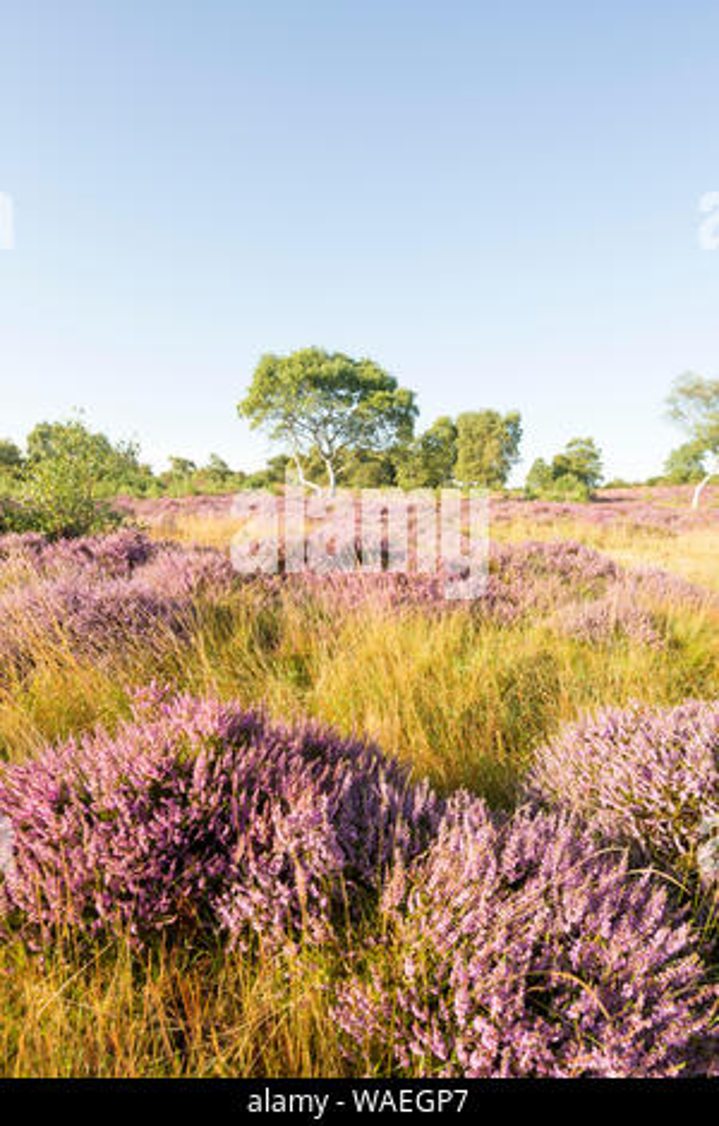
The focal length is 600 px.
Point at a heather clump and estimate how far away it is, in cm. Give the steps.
Location: (609, 621)
Edge pixels: (554, 616), (660, 628)
Apparent size = sqrt((660 - 554)^2 + (628 - 616)^2) = 107 px
Real size: about 80.0 cm
Depth = focal length * real size / apparent size = 600 * 80.0 / 107 = 448.6 cm
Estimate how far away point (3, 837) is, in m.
1.959
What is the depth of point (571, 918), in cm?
171.4
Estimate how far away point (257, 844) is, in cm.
192.3
